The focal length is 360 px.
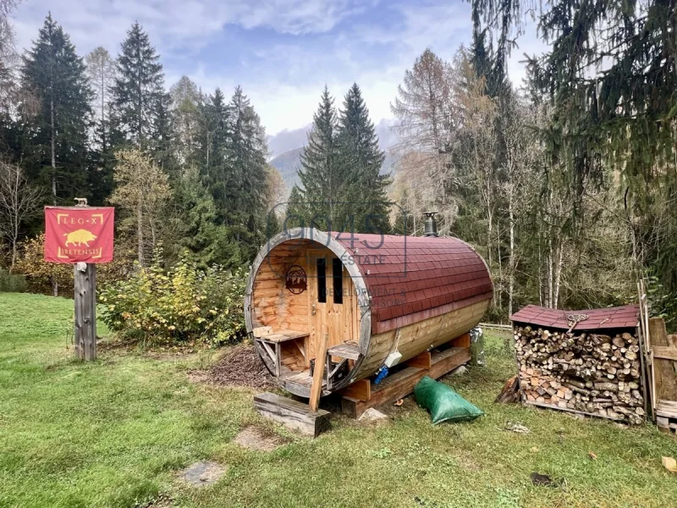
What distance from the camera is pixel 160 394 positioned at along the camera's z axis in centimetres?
542

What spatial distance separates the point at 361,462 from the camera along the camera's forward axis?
369cm

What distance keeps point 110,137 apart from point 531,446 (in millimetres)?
27501

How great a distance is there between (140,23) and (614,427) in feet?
103

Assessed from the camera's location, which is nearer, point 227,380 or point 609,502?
point 609,502

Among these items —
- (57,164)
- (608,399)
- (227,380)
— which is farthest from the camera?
(57,164)

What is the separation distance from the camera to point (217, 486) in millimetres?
3238

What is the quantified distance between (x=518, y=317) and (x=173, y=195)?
2012 cm

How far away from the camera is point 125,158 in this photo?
18.4 metres

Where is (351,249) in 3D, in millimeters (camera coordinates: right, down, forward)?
(171, -61, 4754)

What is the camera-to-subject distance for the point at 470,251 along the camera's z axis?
26.3 ft

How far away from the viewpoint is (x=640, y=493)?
10.3 feet

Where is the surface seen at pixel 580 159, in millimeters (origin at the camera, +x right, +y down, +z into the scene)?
(3513, -1367, 5281)

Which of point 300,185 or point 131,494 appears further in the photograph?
point 300,185

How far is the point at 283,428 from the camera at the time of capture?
4.42 m

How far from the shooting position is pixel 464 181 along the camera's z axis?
14133mm

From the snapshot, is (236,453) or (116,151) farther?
(116,151)

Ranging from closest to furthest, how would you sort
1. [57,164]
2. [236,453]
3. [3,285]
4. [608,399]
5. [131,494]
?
[131,494] < [236,453] < [608,399] < [3,285] < [57,164]

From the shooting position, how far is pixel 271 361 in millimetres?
5352

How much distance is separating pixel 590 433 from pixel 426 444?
199cm

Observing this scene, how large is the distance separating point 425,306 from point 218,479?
3.41 meters

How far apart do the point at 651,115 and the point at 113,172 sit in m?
24.3

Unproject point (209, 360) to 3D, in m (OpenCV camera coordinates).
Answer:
(-2.55, 2.10, 7.21)
